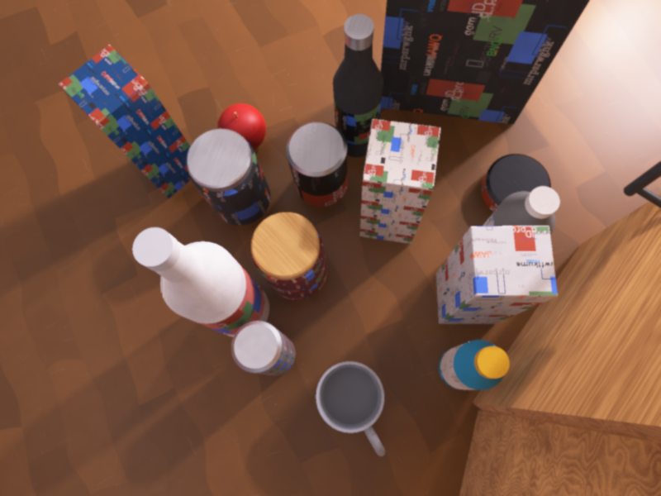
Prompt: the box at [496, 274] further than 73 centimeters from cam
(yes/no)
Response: no

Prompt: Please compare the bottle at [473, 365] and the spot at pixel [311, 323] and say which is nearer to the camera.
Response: the bottle at [473, 365]

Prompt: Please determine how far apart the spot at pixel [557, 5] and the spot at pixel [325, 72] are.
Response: about 34.7 centimeters

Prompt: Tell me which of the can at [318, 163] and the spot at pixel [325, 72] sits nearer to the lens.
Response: the can at [318, 163]

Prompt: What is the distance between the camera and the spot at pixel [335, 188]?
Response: about 63.7 centimeters

